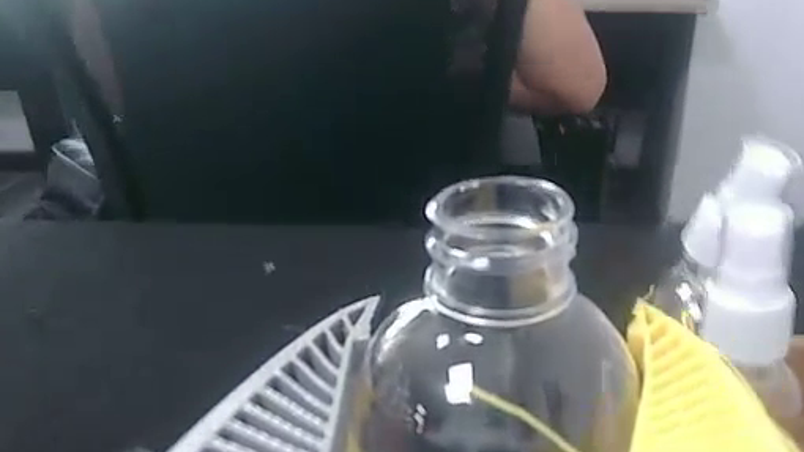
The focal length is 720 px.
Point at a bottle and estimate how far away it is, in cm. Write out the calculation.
Pixel: (502, 355)
Edges: (363, 372), (636, 372)
Size in the image = 636 - 363 = 273 px
Actual size ≈ 4.1 cm
Distance = focal length * actual size / size in the image = 720 * 4.1 / 273 = 10.8 cm
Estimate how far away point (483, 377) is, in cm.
10.0
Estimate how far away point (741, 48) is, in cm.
158.7
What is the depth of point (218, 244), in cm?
45.9
